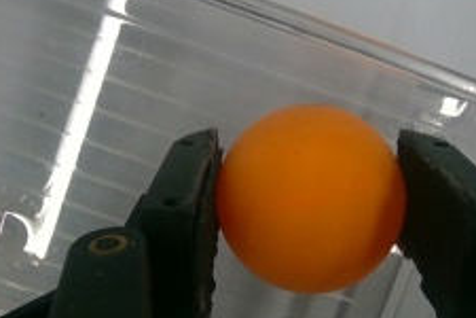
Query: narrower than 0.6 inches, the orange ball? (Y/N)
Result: N
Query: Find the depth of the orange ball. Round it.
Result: 3 inches
